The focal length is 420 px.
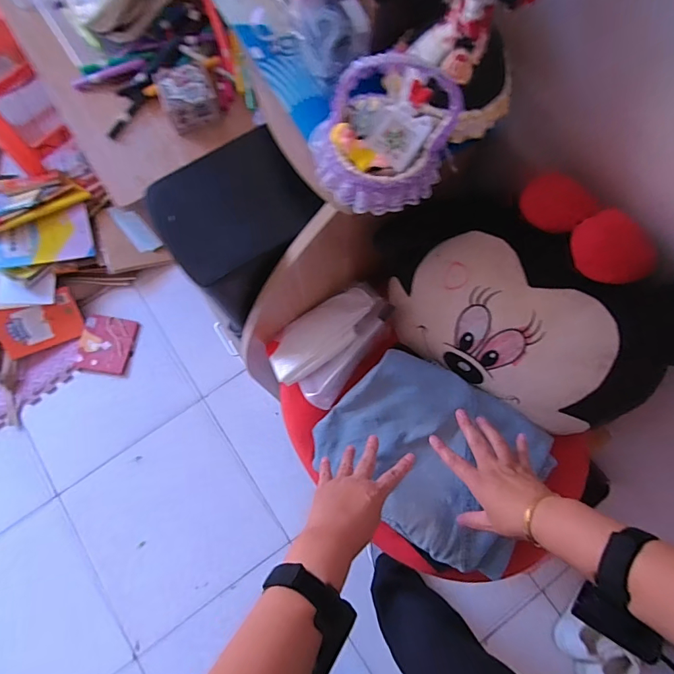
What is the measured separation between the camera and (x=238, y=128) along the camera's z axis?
0.74m

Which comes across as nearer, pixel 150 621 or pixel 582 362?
pixel 582 362

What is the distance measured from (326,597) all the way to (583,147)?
0.59m

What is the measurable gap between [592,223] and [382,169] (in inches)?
10.08

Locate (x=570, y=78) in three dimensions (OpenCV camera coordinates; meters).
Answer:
(0.278, -0.306, 0.504)

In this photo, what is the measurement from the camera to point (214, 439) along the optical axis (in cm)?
138.4

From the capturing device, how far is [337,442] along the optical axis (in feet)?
2.16

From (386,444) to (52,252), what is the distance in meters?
1.35

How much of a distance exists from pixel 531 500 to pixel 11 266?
5.171ft

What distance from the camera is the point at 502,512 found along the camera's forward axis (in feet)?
1.60

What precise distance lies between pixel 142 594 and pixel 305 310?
1118 millimetres

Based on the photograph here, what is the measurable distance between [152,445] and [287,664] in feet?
3.85

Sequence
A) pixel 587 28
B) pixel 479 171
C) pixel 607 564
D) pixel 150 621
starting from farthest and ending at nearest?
pixel 150 621
pixel 479 171
pixel 587 28
pixel 607 564

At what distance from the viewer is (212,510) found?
53.84 inches

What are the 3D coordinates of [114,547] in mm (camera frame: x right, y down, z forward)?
(-681, 643, 1300)

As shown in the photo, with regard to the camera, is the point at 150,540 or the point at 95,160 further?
the point at 150,540

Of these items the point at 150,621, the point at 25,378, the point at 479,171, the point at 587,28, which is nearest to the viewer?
the point at 587,28

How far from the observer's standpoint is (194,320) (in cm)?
145.7

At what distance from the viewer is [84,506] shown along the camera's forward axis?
129.8cm

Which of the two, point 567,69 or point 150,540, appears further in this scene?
point 150,540

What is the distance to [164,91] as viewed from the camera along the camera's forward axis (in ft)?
2.25

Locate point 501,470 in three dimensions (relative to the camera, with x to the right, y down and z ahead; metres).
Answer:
(0.202, 0.164, 0.521)

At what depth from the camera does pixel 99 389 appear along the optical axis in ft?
4.67
